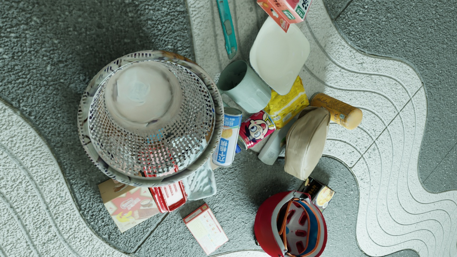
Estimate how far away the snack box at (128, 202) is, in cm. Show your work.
Opposite edges: (109, 179), (134, 226)
Actual size across the view ~ 11.8 cm
Size in pixels = sqrt((134 - 109)**2 + (226 - 179)**2) = 53 px
Focal length ~ 330 px
Distance from the camera = focal length * actual size / size in pixels = 330 * 11.8 / 53 = 73.5 cm
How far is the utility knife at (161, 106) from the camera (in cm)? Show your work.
Opposite edges: (163, 66), (163, 139)
Actual size across the view ~ 15.8 cm
Size in pixels = 139 - 66 = 73 px
Distance from the camera = focal length * actual size / size in pixels = 330 * 15.8 / 73 = 71.4 cm
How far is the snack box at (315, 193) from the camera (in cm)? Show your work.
Opposite edges: (303, 181), (328, 203)
Actual size across the view ~ 11.0 cm
Size in pixels = sqrt((328 - 303)**2 + (203 - 181)**2) = 33 px
Distance from the camera = focal length * actual size / size in pixels = 330 * 11.0 / 33 = 110.0 cm
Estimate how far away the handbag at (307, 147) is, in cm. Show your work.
Opposite edges: (315, 106), (295, 177)
Actual size across the view ~ 19.9 cm
Size in pixels = sqrt((315 - 295)**2 + (177 - 106)**2) = 74 px
Distance from the camera = focal length * actual size / size in pixels = 330 * 19.9 / 74 = 88.7 cm
